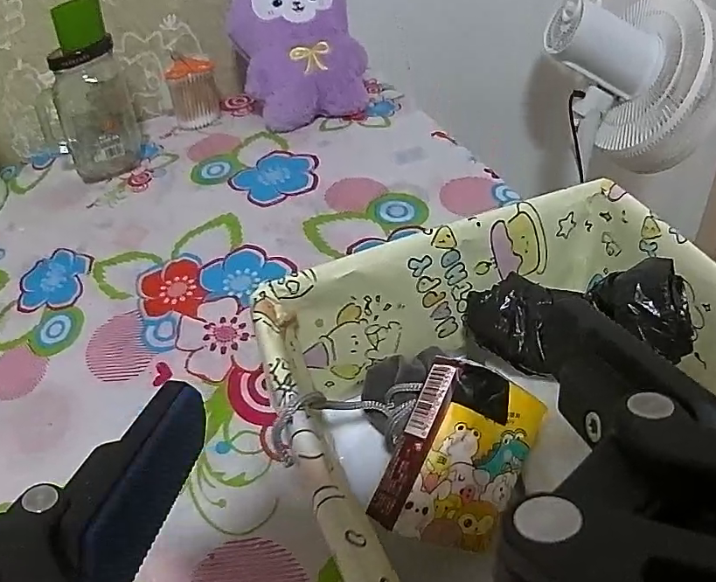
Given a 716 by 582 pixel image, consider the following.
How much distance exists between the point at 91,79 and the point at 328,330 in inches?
15.19

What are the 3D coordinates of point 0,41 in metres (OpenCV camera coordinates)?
(-0.440, -0.280, 0.489)

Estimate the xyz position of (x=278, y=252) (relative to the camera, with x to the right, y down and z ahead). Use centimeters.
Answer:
(-5.9, -2.8, 39.8)

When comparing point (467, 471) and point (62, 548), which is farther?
point (467, 471)

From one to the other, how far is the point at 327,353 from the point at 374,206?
206 millimetres

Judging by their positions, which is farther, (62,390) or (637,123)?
(637,123)

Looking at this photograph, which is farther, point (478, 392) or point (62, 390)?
point (62, 390)

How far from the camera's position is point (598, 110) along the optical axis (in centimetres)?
67.5

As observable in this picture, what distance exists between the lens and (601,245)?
0.271 metres

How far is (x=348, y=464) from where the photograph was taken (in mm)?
255

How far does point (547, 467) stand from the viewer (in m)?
0.205

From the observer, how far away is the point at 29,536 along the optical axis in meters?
0.067

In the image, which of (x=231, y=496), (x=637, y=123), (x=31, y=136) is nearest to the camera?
(x=231, y=496)

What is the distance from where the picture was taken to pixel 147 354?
334 millimetres

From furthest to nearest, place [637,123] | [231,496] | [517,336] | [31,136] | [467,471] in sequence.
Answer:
[637,123] > [31,136] > [231,496] > [517,336] > [467,471]

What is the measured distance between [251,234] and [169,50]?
333mm

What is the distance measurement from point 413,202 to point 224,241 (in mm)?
155

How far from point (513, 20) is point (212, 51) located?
448 mm

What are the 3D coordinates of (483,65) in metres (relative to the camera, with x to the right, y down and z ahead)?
(0.187, -0.341, 0.752)

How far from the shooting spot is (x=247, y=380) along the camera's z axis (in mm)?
313

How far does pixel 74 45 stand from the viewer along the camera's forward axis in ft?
1.396

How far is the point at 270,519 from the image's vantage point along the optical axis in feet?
0.812

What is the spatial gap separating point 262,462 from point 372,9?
0.593m
